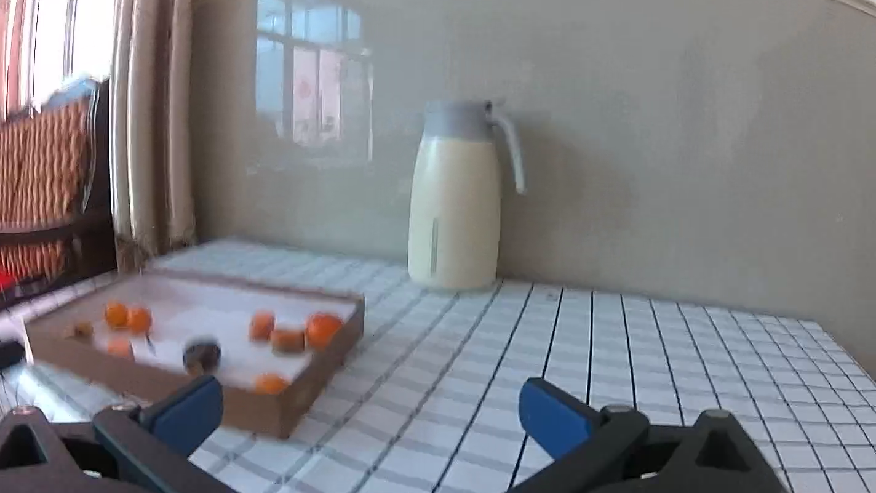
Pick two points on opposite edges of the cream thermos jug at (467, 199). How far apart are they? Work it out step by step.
Actual size: about 26.2 cm
Opposite edges: (460, 289), (475, 101)
Size in pixels = sqrt((475 - 460)^2 + (289 - 101)^2) = 189 px
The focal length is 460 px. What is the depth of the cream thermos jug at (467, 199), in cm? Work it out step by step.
Depth = focal length * actual size / size in pixels = 460 * 26.2 / 189 = 63.8 cm
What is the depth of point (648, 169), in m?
0.58
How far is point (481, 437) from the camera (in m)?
0.34
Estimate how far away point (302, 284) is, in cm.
68.6
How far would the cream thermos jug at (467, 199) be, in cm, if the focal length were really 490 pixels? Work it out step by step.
Depth = focal length * actual size / size in pixels = 490 * 26.2 / 189 = 67.9 cm
